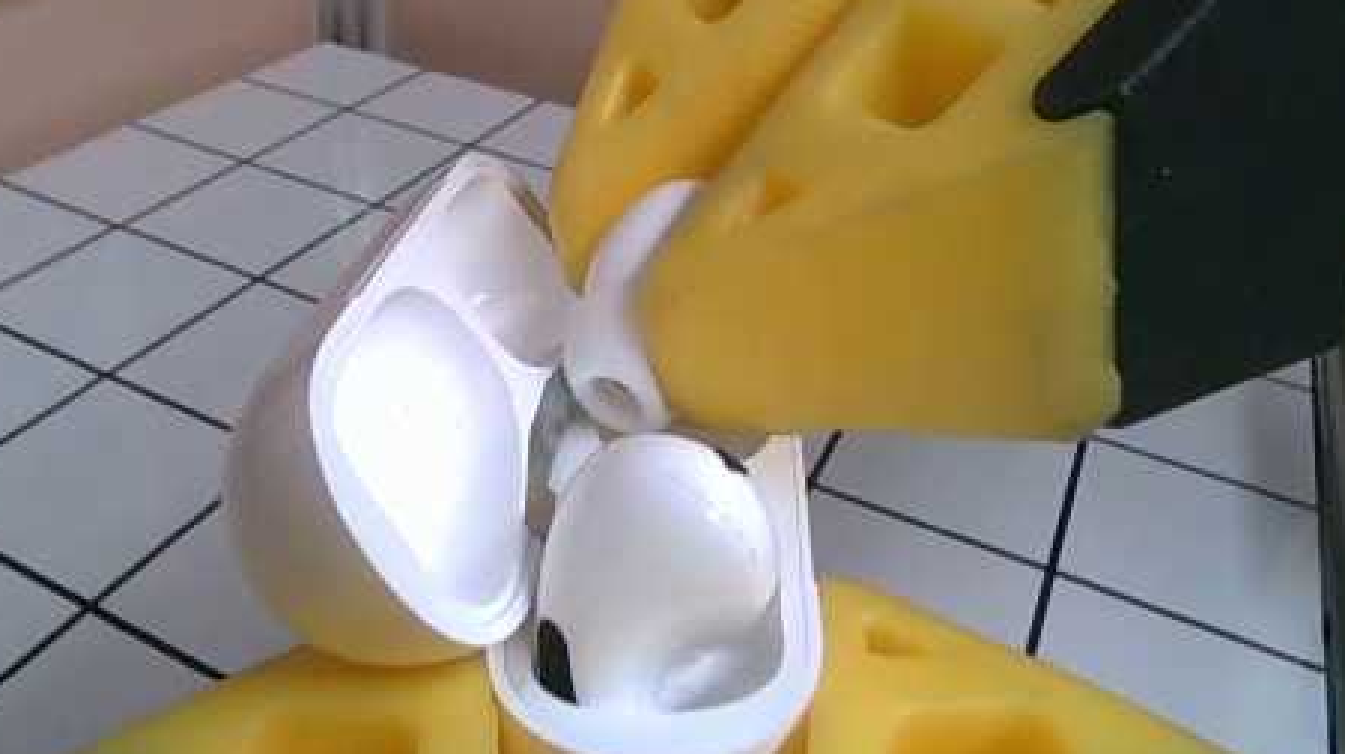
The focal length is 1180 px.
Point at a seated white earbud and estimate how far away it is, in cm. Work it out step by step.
Location: (660, 570)
Opposite edges: (541, 564), (775, 582)
Size in the image = √((775 − 541)² + (582 − 564)²) = 235 px
Physical size ≈ 1.5 cm
Distance = focal length × physical size / size in the image = 1180 × 1.5 / 235 = 7.5 cm
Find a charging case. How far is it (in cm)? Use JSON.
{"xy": [380, 439], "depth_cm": 7.4}
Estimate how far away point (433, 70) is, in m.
0.89
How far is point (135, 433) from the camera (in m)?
0.50
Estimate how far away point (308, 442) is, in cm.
6.5
